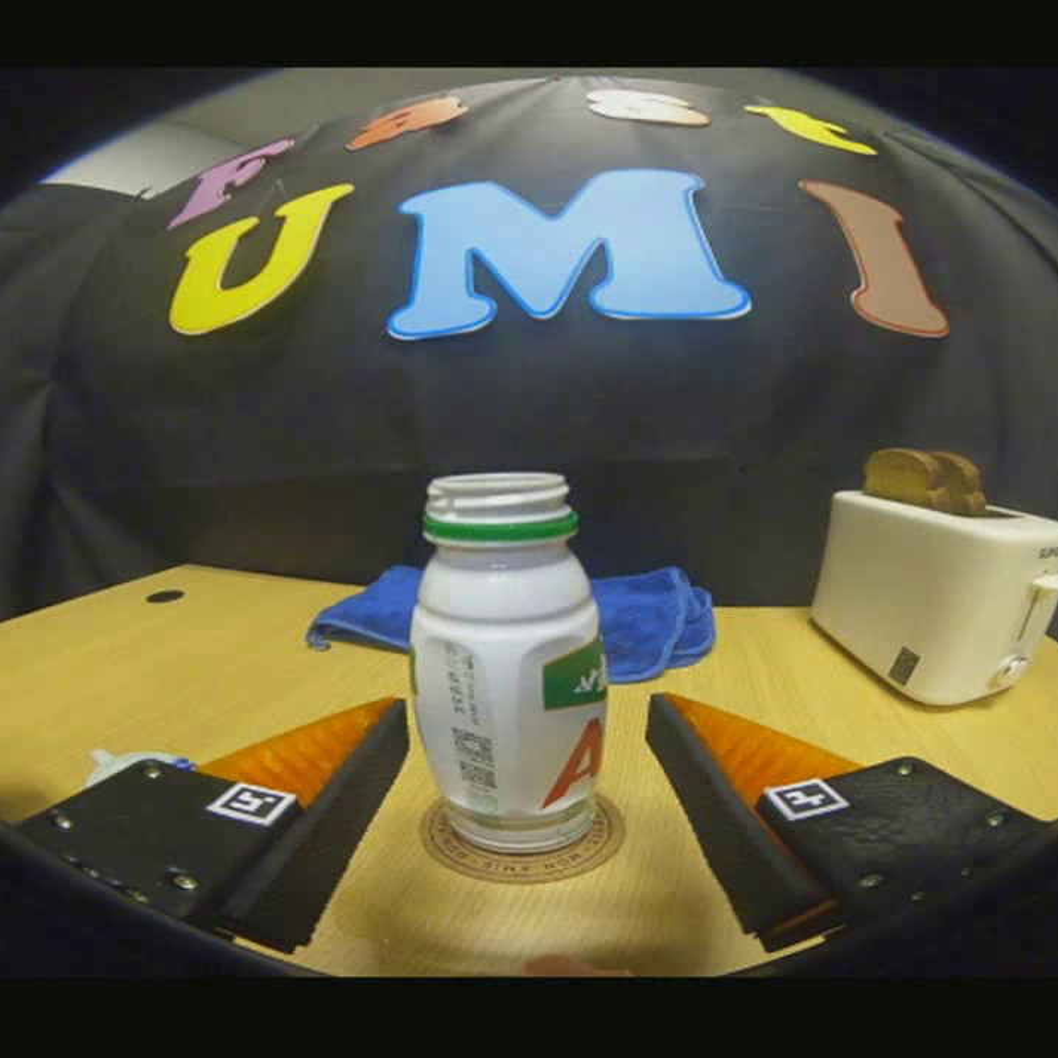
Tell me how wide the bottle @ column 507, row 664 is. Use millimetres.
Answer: 55 millimetres
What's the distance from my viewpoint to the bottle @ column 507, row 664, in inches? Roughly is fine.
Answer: 5 inches
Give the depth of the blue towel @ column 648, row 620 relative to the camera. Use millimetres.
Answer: 376 millimetres
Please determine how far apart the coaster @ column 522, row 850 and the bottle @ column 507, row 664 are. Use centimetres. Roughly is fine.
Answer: 10 centimetres
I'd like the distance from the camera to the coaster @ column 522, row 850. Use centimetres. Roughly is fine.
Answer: 16 centimetres
